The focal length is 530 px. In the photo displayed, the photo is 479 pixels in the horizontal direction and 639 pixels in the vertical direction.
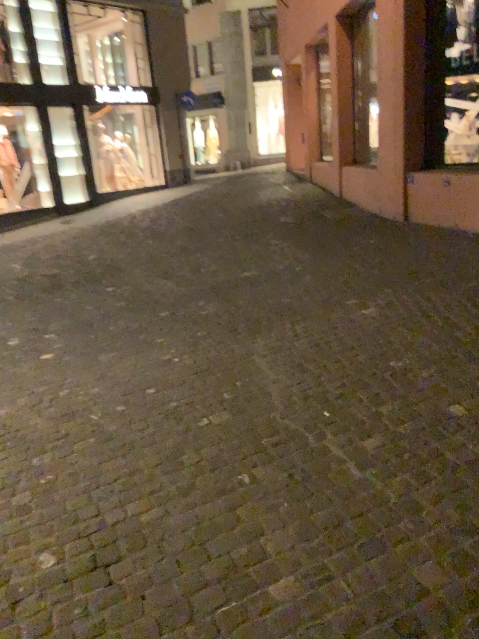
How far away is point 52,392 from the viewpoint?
12.1ft

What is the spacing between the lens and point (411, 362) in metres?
3.22

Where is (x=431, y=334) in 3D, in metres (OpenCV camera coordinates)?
(1.31, 0.15, 3.60)

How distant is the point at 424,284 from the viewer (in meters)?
4.67

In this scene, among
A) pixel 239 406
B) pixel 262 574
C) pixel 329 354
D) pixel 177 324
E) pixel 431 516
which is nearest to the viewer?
pixel 262 574

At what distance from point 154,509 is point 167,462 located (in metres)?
0.36

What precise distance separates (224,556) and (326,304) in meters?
2.95

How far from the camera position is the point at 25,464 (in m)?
2.78

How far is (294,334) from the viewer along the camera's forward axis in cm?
400

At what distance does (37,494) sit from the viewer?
8.17 ft

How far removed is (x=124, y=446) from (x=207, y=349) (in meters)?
1.35

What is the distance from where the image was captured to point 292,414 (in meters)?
2.84

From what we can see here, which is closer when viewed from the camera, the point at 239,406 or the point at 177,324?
the point at 239,406

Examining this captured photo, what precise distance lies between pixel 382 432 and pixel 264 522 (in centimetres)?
79

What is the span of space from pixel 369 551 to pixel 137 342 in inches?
118

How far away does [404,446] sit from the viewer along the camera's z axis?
7.77 ft

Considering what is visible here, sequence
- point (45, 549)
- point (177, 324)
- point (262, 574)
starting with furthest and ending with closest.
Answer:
point (177, 324)
point (45, 549)
point (262, 574)

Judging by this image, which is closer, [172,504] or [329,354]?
[172,504]

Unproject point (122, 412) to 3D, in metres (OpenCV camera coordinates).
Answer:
(-0.70, 0.60, 3.20)

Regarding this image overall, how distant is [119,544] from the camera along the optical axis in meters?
2.05

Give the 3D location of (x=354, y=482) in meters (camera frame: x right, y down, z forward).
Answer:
(0.48, 0.70, 2.19)

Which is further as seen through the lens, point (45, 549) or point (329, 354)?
point (329, 354)

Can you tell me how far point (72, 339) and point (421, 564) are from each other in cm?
375
